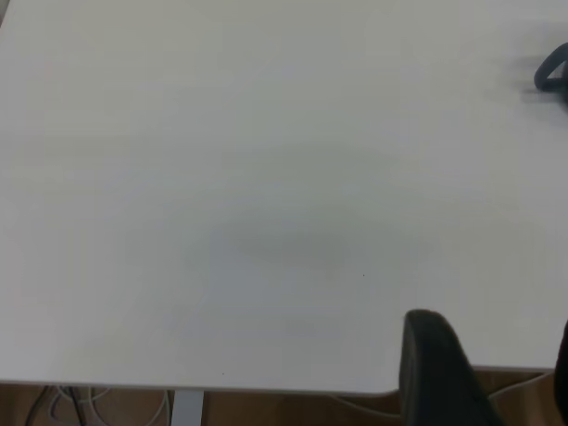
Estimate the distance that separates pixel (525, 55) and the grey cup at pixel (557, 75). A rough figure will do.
Best guess: 2 in.
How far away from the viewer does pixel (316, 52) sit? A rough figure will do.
Roughly 24 in.
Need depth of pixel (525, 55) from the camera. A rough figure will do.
The camera is 24 in from pixel (525, 55).
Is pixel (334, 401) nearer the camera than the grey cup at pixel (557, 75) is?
No.
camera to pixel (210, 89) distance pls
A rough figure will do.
Maybe 23 in.
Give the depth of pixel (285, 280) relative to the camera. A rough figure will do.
It's roughly 19 in from the lens.
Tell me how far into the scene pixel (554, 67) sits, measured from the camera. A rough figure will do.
I'd estimate 21 in.
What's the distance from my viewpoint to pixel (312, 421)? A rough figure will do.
Pixel (312, 421) sits about 45 in away.
